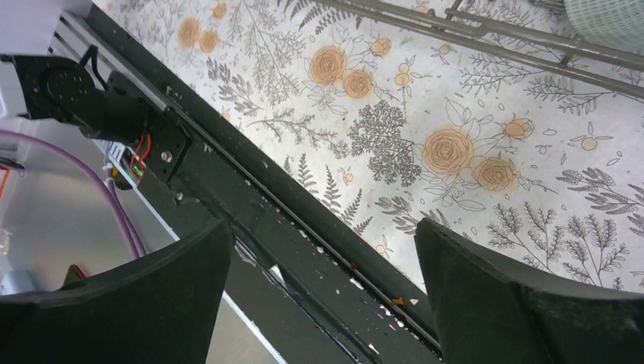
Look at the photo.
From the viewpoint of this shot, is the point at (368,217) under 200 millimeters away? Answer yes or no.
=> No.
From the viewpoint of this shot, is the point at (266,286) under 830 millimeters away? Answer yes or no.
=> Yes.
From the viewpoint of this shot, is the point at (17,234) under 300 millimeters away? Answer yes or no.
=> No.
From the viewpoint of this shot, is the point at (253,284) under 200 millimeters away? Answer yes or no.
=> No.
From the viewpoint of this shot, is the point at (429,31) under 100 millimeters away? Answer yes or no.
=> No.
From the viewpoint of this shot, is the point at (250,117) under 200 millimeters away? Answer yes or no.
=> No.
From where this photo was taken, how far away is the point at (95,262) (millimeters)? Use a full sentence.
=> The distance between the camera and the point at (95,262) comes out to 500 millimeters.
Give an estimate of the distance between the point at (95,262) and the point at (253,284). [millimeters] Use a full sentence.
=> Measured in 3D, the distance from the point at (95,262) to the point at (253,284) is 309 millimeters.
